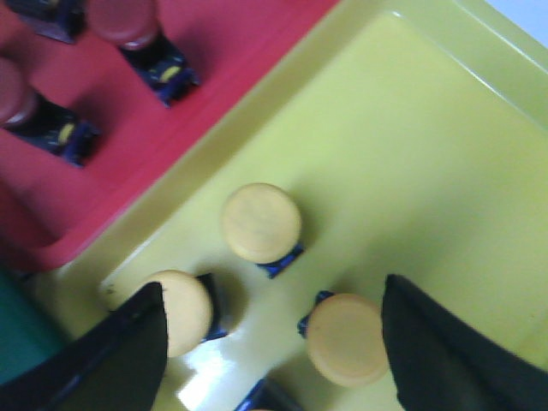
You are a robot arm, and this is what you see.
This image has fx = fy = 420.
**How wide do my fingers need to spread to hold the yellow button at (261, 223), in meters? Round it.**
~0.04 m.

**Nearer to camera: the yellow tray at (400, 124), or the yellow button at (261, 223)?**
The yellow button.

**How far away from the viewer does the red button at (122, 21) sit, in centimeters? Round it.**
~22 cm.

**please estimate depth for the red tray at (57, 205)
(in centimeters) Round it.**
~28 cm.

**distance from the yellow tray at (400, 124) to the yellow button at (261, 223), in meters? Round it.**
~0.14 m.

